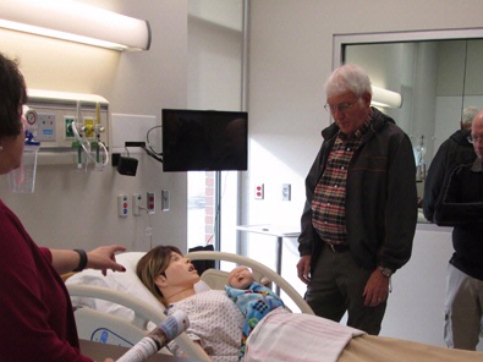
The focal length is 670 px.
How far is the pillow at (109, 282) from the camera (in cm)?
251.8
